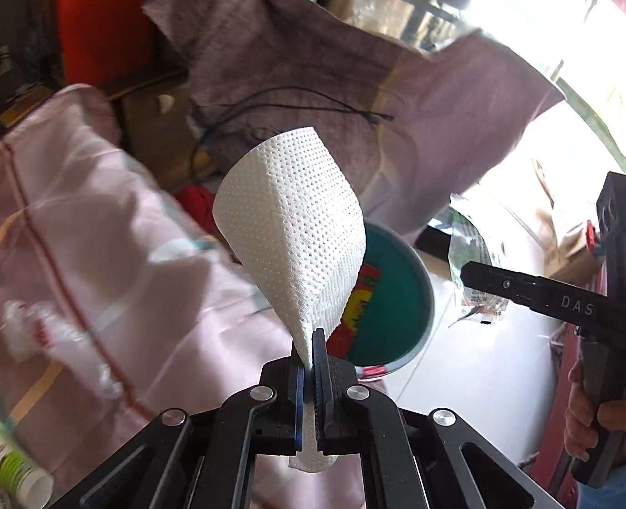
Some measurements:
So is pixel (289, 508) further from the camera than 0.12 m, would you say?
yes
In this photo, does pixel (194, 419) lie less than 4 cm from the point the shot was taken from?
no
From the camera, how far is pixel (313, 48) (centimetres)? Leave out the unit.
48.1
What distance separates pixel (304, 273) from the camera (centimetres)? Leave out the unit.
10.1
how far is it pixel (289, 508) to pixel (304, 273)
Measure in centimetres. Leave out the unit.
19.4
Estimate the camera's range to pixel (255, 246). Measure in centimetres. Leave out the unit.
10.2
